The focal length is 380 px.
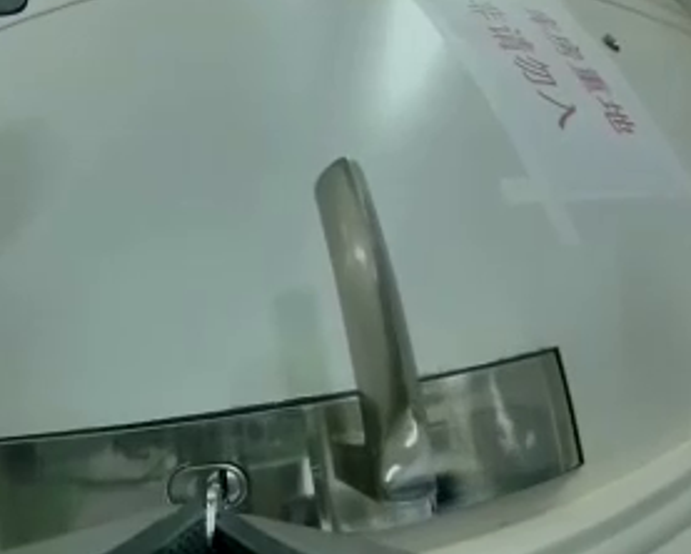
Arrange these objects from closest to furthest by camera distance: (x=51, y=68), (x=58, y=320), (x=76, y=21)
(x=58, y=320)
(x=51, y=68)
(x=76, y=21)

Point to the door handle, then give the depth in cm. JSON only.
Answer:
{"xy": [367, 305], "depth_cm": 13.7}

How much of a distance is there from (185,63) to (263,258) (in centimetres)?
18.7

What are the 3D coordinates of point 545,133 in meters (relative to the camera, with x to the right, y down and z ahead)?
(0.167, -0.117, 0.308)

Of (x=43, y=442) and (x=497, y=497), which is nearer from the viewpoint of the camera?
(x=43, y=442)

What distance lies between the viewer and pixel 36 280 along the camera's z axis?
0.173m

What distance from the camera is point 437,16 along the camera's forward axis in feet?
1.161

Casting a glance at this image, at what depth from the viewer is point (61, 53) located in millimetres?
255

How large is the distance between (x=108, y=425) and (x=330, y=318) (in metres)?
0.131

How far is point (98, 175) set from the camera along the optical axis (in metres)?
0.210

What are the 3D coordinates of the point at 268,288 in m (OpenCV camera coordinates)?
(-0.041, 0.006, 0.203)

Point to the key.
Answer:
(213, 497)

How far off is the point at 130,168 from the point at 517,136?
0.939 ft

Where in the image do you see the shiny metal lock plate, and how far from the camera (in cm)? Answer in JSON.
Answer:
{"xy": [101, 475], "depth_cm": 13.7}

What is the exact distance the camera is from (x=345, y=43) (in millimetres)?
305

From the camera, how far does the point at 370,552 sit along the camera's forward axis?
0.071 m

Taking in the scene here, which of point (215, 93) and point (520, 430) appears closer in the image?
point (520, 430)

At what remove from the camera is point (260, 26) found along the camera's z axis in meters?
0.300

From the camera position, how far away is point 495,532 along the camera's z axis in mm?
173

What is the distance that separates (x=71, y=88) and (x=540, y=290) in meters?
0.372
